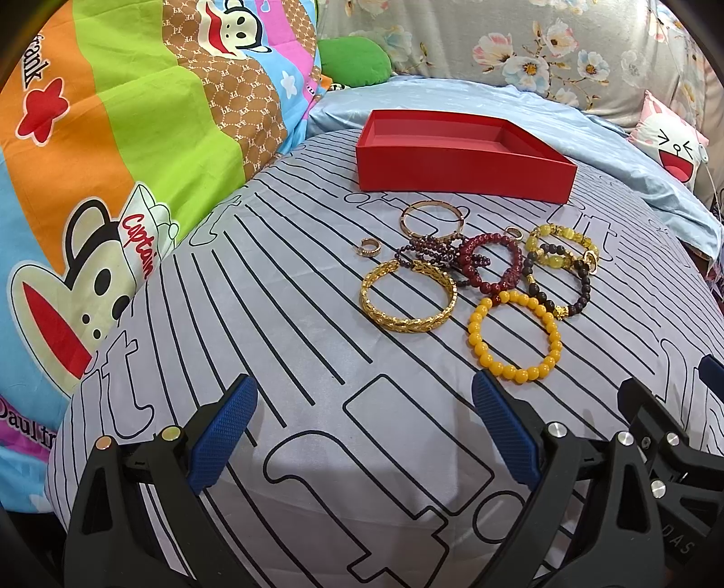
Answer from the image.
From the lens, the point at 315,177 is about 0.306 meters away.
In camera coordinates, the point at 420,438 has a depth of 0.113 meters.
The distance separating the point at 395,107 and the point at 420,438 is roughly 0.550 meters.
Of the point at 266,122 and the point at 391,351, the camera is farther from the point at 266,122.
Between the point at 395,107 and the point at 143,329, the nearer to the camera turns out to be the point at 143,329.
